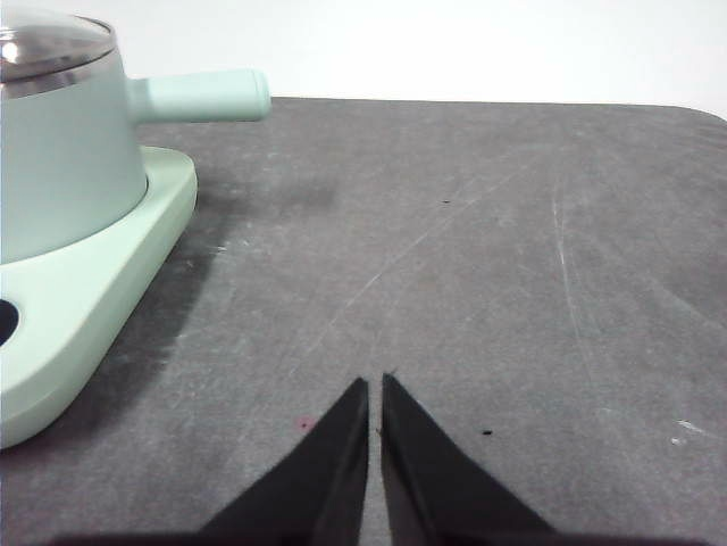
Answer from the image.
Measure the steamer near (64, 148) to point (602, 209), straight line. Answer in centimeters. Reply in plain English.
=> In the real scene, the steamer near (64, 148) and point (602, 209) are separated by 40.1 cm, point to point.
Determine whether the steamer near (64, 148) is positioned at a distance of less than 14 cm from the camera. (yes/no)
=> no
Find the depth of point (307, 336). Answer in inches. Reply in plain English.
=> From the lens, point (307, 336) is about 12.0 in away.
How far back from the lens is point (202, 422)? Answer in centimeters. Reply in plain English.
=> The distance between the lens and point (202, 422) is 25.2 cm.
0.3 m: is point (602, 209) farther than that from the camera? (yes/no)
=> yes
